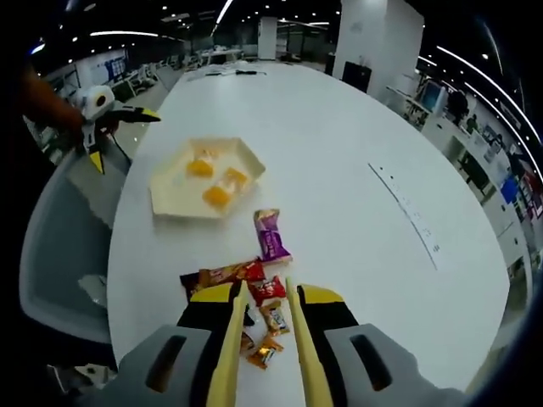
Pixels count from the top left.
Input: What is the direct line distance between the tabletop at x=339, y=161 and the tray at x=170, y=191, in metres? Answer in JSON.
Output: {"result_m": 0.362}
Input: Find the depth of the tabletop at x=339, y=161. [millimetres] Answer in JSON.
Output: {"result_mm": 377}
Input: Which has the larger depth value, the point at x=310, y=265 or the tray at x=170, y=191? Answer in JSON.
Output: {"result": "tray at x=170, y=191"}
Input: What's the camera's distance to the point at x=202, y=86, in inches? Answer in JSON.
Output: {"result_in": 30.3}
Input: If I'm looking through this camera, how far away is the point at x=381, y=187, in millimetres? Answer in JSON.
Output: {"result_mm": 334}
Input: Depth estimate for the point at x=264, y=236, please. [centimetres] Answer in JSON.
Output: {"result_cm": 24.1}
